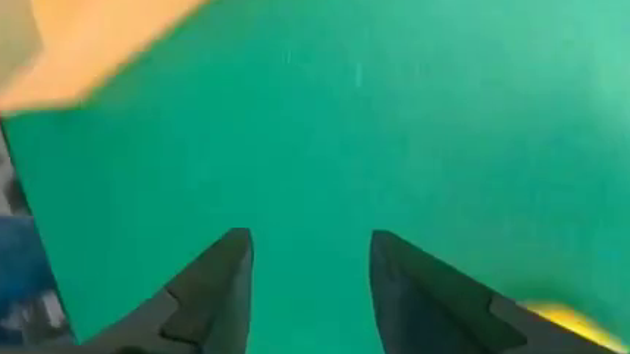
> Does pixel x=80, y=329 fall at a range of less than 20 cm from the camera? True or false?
false
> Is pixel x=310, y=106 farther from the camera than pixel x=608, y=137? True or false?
true
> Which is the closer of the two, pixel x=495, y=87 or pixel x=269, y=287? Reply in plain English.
Of pixel x=495, y=87 and pixel x=269, y=287, the lower depth value goes to pixel x=495, y=87.
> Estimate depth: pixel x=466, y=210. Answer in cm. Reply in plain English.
Pixel x=466, y=210 lies at roughly 23.5 cm from the camera.
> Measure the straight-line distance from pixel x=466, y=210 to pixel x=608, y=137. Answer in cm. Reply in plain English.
Measured in 3D, the distance from pixel x=466, y=210 to pixel x=608, y=137 is 6.5 cm.
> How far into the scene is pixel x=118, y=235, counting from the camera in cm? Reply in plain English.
Measured from the camera, pixel x=118, y=235 is 34.6 cm away.
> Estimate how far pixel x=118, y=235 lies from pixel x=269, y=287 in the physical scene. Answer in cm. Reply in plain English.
Pixel x=118, y=235 lies at a distance from pixel x=269, y=287 of about 13.4 cm.
